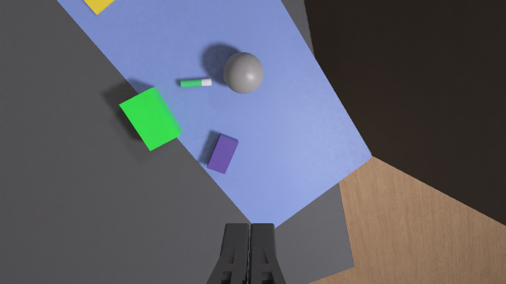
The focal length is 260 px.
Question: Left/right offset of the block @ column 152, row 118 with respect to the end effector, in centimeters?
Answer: Left 14.2 centimetres.

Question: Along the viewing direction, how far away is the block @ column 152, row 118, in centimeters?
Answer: 35.6 centimetres.

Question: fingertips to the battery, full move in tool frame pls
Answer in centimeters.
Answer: Left 8.8 centimetres / up 1.5 centimetres / forward 29.0 centimetres.

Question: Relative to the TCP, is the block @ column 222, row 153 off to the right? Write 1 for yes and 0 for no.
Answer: 0

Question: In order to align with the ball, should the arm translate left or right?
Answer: Left.

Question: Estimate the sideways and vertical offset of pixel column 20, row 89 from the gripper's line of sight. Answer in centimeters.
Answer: Left 31.9 centimetres / up 1.1 centimetres.

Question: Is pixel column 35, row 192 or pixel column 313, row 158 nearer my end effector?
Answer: Pixel column 313, row 158.

